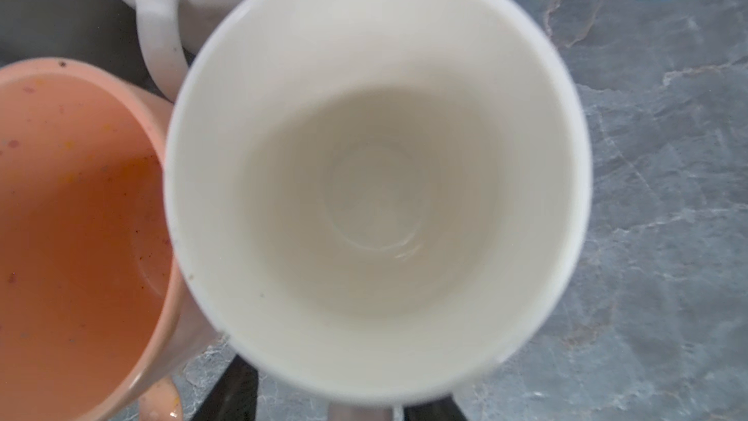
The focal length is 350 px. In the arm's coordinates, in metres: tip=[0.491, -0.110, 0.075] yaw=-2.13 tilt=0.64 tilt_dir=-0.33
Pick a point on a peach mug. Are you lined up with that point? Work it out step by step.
Peach mug: pixel (47, 317)
Spot straight below the gripper: (351, 308)
Gap right in the picture ≈ -0.101 m
Gap up in the picture ≈ 0.007 m (measured parallel to the ground, though from here the point appears below the landing spot)
Picture right, in the arm's axes = (cos(yaw), sin(yaw)) = (cos(-2.13), sin(-2.13)) = (-0.531, -0.848)
Picture up, in the arm's axes = (-sin(yaw), cos(yaw)) = (0.848, -0.531)
Move = gap right × picture right + gap up × picture up = -0.101 × (-0.531, -0.848) + 0.007 × (0.848, -0.531) = (0.060, 0.082) m
Goal = tip + move = (0.491, -0.110) + (0.060, 0.082) = (0.551, -0.028) m
Distance to move = √(0.060² + 0.082²) = 0.102 m
Lined up (within 0.02 m)? 0.102 ≥ 0.02, so no
